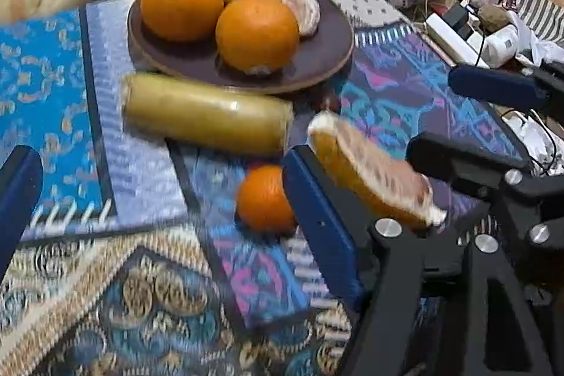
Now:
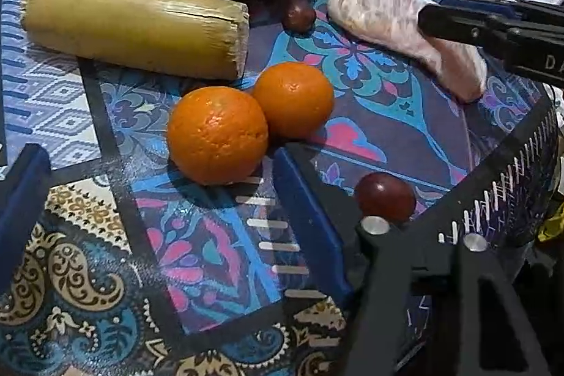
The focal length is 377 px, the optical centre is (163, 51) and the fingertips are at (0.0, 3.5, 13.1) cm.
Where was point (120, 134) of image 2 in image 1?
[200, 197]
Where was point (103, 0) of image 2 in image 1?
[187, 99]
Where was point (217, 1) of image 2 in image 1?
[270, 101]
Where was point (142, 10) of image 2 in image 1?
[217, 108]
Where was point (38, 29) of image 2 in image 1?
[135, 116]
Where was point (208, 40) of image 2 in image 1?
[265, 133]
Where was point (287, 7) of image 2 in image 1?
[320, 99]
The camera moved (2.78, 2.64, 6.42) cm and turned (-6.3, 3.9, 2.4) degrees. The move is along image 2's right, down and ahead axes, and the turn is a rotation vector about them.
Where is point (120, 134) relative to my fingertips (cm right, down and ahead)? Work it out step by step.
In image 1: (200, 197)
Lens distortion: too large to triangulate
Estimated depth: about 15.1 cm
Right of the camera = (x - centre x) * depth / focal length = (120 - 163) * 15.1 / 377 = -1.7 cm
Down from the camera = (y - centre y) * depth / focal length = (134 - 51) * 15.1 / 377 = 3.3 cm
Offset = (right, down, depth) - fingertips = (-1.7, 3.3, 15.1) - (0.0, 3.5, 13.1) = (-1.7, -0.2, 2.0) cm
Between the fingers? no
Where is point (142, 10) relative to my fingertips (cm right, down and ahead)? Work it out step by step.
In image 1: (217, 108)
Lens distortion: small
Corrected for the turn = (217, 108) rotated by (6.3, -3.9, -2.4) degrees = (192, 64)
Parallax in y = 64 - 10 = 54 px
Pixels from centre = 64 - 51 = 13 px
Depth = (focal length * move down - pixels from centre * move ahead) / parallax = (377 * 2.64 - 13 * 6.42) / 54 = (995.28 - 83.46) / 54 = 911.82 / 54 = 16.9 cm
Right of the camera = (x - centre x) * depth / focal length = (142 - 163) * 16.9 / 377 = -0.9 cm
Down from the camera = (y - centre y) * depth / focal length = (10 - 51) * 16.9 / 377 = -1.8 cm
Offset = (right, down, depth) - fingertips = (-0.9, -1.8, 16.9) - (0.0, 3.5, 13.1) = (-0.9, -5.3, 3.8) cm
Between the fingers? no
